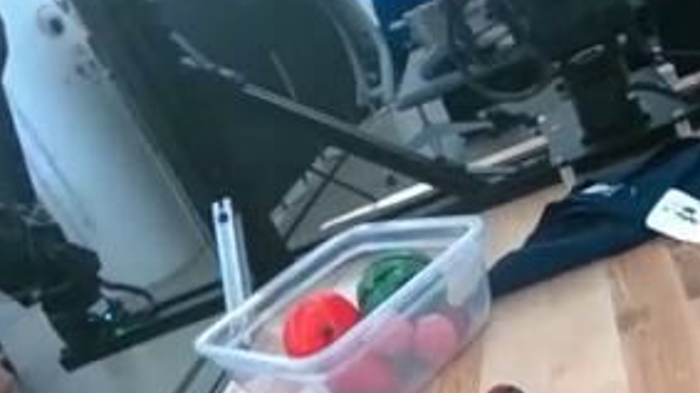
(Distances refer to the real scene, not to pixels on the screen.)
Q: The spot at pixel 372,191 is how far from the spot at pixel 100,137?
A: 318.7 cm
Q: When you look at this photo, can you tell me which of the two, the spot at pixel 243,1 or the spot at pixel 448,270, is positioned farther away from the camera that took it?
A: the spot at pixel 243,1
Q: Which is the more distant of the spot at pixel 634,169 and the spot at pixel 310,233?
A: the spot at pixel 310,233
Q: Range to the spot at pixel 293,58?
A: 360.4 cm
